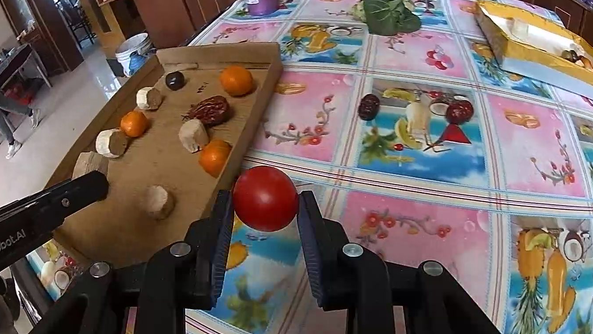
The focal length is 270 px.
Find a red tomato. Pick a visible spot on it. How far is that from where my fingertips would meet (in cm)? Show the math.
Where the fingertips would meet: pixel (264, 201), depth ≈ 12.9 cm
Red tomato: pixel (265, 197), depth ≈ 11.1 cm
Ahead = object depth - fingertip depth = 11.1 - 12.9 = -1.8 cm
Right of the fingertips ≈ 0.0 cm
Down from the fingertips ≈ -0.7 cm
Distance = √(ahead² + right² + down²) = √((-1.8)² + 0.0² + (-0.7)²) = 1.9 cm
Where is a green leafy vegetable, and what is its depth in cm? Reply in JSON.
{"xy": [390, 14], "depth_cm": 35.0}
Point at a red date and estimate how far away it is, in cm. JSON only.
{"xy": [459, 111], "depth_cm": 20.8}
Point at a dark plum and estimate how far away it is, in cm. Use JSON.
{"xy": [369, 106], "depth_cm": 24.4}
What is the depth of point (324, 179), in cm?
21.6
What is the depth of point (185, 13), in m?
1.431
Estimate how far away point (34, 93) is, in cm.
279.4
